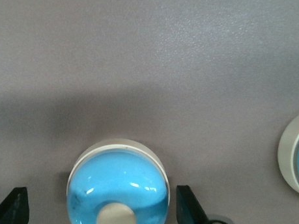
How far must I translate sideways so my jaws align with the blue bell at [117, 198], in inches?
right 0.4 in
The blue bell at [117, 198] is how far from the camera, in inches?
5.1 in
